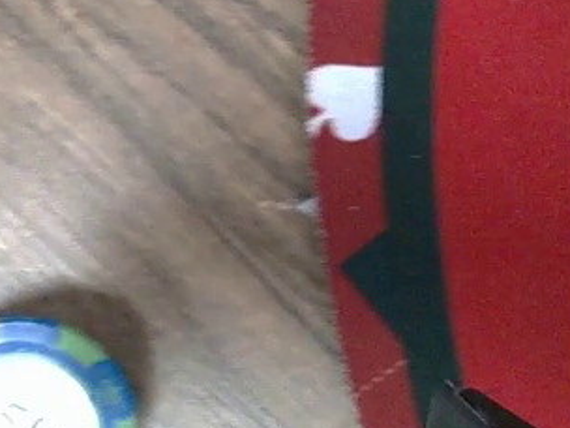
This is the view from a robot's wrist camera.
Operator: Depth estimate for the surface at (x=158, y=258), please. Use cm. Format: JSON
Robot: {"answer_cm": 13.6}
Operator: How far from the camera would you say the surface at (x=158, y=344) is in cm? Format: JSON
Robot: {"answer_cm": 13.8}
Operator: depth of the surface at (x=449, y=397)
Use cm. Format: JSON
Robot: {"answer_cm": 9.4}
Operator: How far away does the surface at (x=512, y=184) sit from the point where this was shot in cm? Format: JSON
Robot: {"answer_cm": 13.4}
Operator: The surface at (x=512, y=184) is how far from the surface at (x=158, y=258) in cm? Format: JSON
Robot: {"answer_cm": 6.4}
